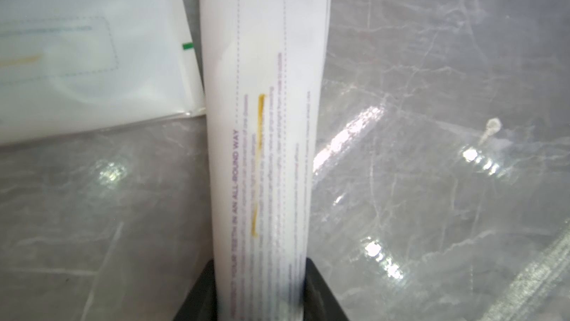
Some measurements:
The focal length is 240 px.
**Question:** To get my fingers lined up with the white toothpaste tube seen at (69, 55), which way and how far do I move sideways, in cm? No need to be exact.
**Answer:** left by 6 cm

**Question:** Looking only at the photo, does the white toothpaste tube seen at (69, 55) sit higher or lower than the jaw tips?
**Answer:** higher

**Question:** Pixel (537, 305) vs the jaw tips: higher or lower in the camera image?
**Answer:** lower

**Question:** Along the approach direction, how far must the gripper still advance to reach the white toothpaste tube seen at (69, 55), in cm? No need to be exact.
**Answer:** approximately 1 cm

